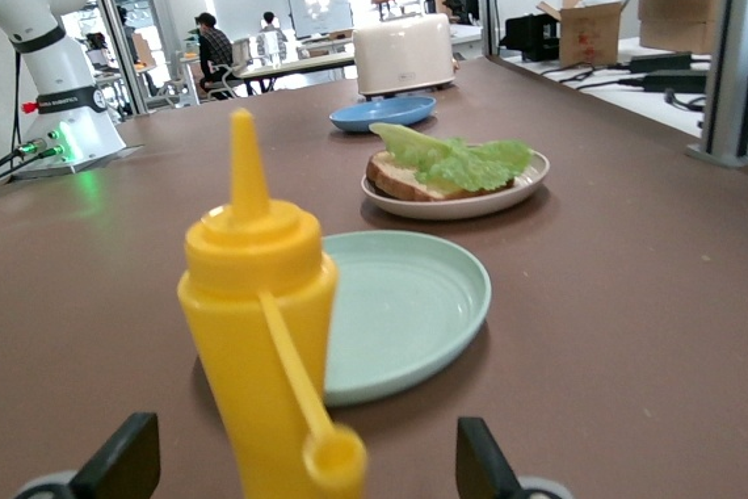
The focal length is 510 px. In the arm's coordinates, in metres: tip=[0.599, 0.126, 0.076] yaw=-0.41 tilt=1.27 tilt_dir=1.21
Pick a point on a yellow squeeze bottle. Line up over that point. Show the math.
Yellow squeeze bottle: at (259, 281)
Spot straight below the gripper: (312, 426)
Error right in the picture ~ -0.001 m
Error up in the picture ~ -0.011 m (measured in the arm's xy plane; from this camera angle, the point appears above the landing spot)
Picture right, in the arm's axes = (cos(yaw), sin(yaw)) = (cos(-0.41), sin(-0.41)) = (0.917, -0.399)
Picture up, in the arm's axes = (-sin(yaw), cos(yaw)) = (0.399, 0.917)
Move = error right * picture right + error up * picture up = -0.001 * (0.917, -0.399) + (-0.011) * (0.399, 0.917) = (-0.005, -0.010) m
Goal = tip + move = (0.599, 0.126) + (-0.005, -0.010) = (0.594, 0.116) m
Distance to move = sqrt((-0.005)**2 + (-0.010)**2) = 0.011 m
Already lined up (within 0.02 m)? 0.011 < 0.02, so yes
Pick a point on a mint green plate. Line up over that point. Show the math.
Mint green plate: at (414, 292)
Spot straight below the gripper: (312, 426)
Error right in the picture ~ 0.051 m
Error up in the picture ~ 0.191 m
Picture right, in the arm's axes = (cos(yaw), sin(yaw)) = (cos(-0.41), sin(-0.41)) = (0.917, -0.399)
Picture up, in the arm's axes = (-sin(yaw), cos(yaw)) = (0.399, 0.917)
Move = error right * picture right + error up * picture up = 0.051 * (0.917, -0.399) + 0.191 * (0.399, 0.917) = (0.123, 0.155) m
Goal = tip + move = (0.599, 0.126) + (0.123, 0.155) = (0.722, 0.281) m
Distance to move = sqrt(0.123**2 + 0.155**2) = 0.198 m
Already lined up (within 0.02 m)? 0.198 >= 0.02, so no
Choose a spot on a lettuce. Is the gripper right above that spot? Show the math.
Lettuce: at (449, 163)
Spot straight below the gripper: (312, 426)
Error right in the picture ~ 0.116 m
Error up in the picture ~ 0.372 m
Picture right, in the arm's axes = (cos(yaw), sin(yaw)) = (cos(-0.41), sin(-0.41)) = (0.917, -0.399)
Picture up, in the arm's axes = (-sin(yaw), cos(yaw)) = (0.399, 0.917)
Move = error right * picture right + error up * picture up = 0.116 * (0.917, -0.399) + 0.372 * (0.399, 0.917) = (0.255, 0.295) m
Goal = tip + move = (0.599, 0.126) + (0.255, 0.295) = (0.854, 0.421) m
Distance to move = sqrt(0.255**2 + 0.295**2) = 0.390 m
Lined up (within 0.02 m)? 0.390 >= 0.02, so no
